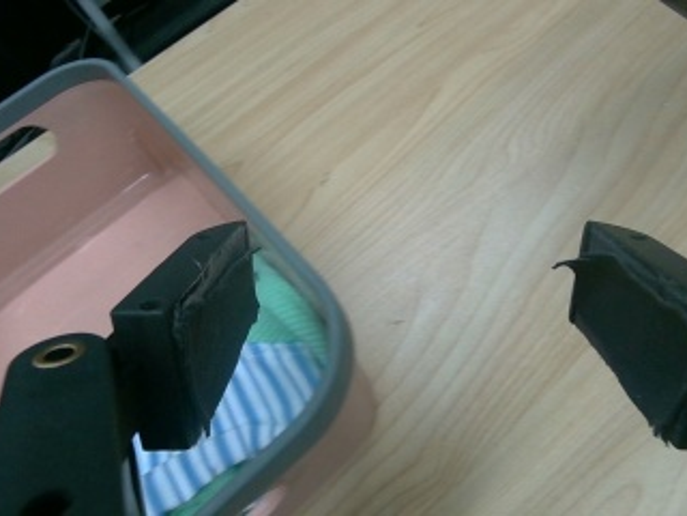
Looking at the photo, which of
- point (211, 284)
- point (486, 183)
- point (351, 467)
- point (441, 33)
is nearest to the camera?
point (211, 284)

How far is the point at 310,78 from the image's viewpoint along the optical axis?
0.36 m

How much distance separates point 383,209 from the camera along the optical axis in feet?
0.92

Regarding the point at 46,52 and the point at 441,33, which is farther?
the point at 46,52

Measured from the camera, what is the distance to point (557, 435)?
0.637 ft

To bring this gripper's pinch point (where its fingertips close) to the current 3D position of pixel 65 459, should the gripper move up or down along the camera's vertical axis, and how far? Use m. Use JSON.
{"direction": "down", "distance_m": 0.021}

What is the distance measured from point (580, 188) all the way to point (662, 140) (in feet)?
0.18

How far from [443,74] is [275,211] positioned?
0.15 meters

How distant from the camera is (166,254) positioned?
306 millimetres

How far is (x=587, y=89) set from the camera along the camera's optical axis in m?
0.28

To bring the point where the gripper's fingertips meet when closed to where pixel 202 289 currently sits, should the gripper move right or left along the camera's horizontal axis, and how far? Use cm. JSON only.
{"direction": "left", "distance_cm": 4.4}

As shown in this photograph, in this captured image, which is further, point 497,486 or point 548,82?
point 548,82

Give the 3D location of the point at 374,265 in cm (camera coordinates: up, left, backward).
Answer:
(-0.4, -1.8, -26.3)

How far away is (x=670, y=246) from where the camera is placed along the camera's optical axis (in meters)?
0.22

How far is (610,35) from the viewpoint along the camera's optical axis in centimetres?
29.9

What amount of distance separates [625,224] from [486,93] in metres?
0.13

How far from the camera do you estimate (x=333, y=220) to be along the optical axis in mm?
287

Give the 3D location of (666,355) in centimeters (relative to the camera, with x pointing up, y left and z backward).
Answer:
(-1.6, -5.4, -7.4)

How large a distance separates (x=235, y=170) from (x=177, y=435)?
273 millimetres

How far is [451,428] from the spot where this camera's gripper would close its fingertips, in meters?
0.13

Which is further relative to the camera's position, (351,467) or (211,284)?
(351,467)

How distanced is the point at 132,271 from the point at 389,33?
0.26m

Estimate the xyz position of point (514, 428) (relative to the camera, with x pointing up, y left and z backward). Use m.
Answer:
(-0.076, -0.076, -0.200)

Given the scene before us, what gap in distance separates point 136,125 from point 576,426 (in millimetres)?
308

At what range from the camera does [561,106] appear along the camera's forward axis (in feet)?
0.92

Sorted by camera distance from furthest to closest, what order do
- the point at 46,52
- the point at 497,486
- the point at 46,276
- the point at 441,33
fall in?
1. the point at 46,52
2. the point at 441,33
3. the point at 46,276
4. the point at 497,486

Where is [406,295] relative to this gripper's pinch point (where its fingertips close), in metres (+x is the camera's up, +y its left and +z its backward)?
(-0.018, -0.015, -0.137)
